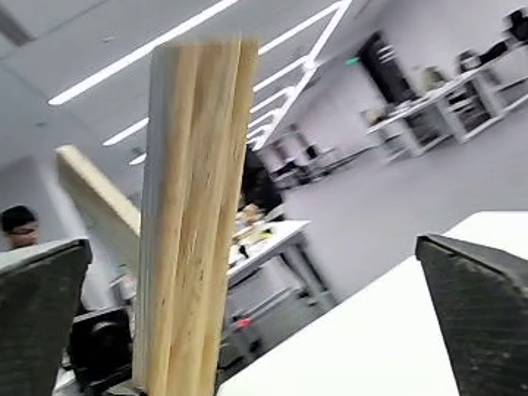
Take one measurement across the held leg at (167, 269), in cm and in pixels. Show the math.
True span ≈ 4.1 cm
Edges: (135, 266), (225, 276)
Apparent span = √((225 − 135)² + (276 − 266)²) = 91 px
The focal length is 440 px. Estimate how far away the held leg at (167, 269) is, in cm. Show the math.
Depth = focal length × true span ÷ apparent span = 440 × 4.1 ÷ 91 = 19.8 cm
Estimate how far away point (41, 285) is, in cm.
7.7
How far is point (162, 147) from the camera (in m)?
0.168
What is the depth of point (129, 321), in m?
0.283
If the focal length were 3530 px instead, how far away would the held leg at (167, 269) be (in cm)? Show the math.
Depth = focal length × true span ÷ apparent span = 3530 × 4.1 ÷ 91 = 159.0 cm
